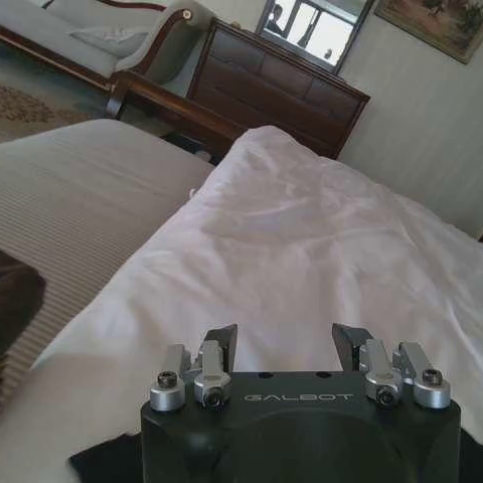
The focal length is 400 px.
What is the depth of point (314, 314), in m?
0.44
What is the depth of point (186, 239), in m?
0.47
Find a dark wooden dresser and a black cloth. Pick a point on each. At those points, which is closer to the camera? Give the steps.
Dark wooden dresser: pixel (254, 83), depth ≈ 251.1 cm
Black cloth: pixel (115, 462), depth ≈ 19.5 cm
Depths: 19.5 < 251.1
Closer: black cloth
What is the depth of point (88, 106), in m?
2.50
